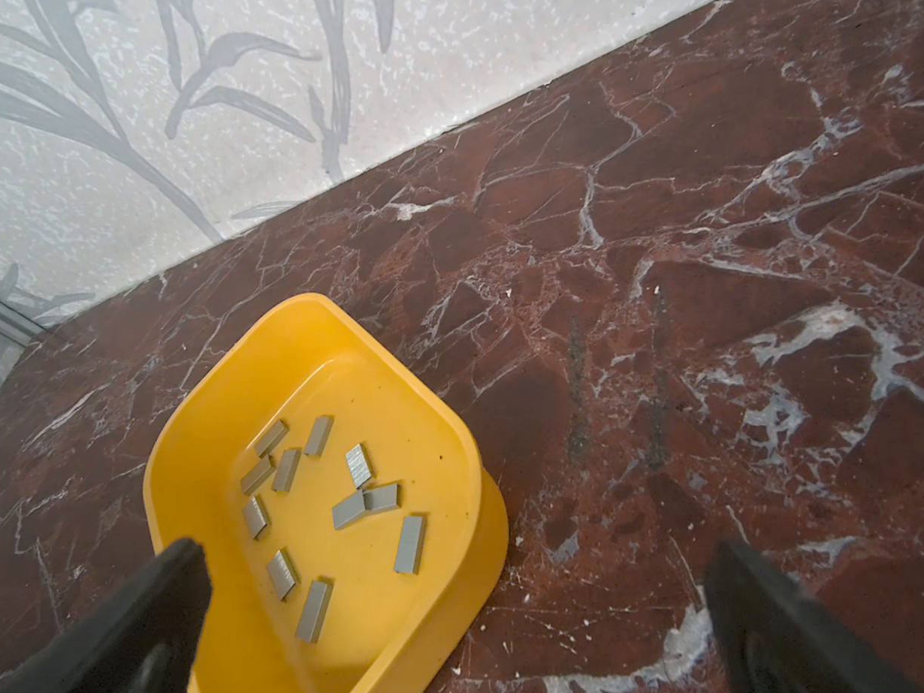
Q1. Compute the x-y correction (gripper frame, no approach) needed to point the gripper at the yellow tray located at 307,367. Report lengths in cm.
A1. Left: 11.2 cm / down: 15.9 cm.

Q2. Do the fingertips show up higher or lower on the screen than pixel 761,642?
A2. Higher.

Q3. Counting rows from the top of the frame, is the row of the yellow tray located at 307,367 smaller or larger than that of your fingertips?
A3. Smaller.

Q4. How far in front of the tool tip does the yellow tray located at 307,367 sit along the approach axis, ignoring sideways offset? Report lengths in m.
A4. 0.271 m.

